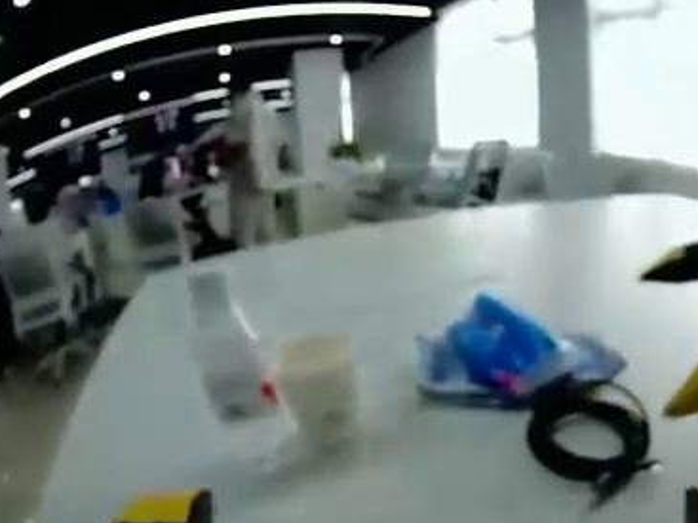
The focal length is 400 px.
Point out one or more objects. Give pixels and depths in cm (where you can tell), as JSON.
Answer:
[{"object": "plastic bottle", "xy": [227, 348], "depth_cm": 27.8}, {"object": "blue packet", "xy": [501, 352], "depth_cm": 37.2}, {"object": "coiled black cable", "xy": [590, 430]}, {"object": "paper cup", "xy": [318, 387], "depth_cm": 30.4}]

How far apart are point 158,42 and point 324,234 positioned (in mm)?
4630

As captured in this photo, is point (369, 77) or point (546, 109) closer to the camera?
point (546, 109)

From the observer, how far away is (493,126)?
3.81 metres

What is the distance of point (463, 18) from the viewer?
386.3 centimetres

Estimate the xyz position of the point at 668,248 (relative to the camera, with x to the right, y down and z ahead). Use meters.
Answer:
(0.750, -0.063, 0.748)

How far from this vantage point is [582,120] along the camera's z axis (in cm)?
262.1

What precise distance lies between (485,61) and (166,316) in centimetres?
405.4

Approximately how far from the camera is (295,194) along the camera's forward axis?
3.23m

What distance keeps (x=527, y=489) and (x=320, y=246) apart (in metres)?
0.87

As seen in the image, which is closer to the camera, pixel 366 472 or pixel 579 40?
pixel 366 472

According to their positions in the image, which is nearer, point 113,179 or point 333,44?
point 113,179

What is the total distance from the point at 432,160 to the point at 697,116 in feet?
6.61

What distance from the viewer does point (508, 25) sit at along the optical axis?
10.688 feet

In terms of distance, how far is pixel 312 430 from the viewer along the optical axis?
0.32 meters

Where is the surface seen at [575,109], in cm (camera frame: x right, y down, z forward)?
(167.5, -127.7, 266.5)

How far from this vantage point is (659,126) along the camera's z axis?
1994mm

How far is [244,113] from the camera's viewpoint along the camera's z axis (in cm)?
259.8
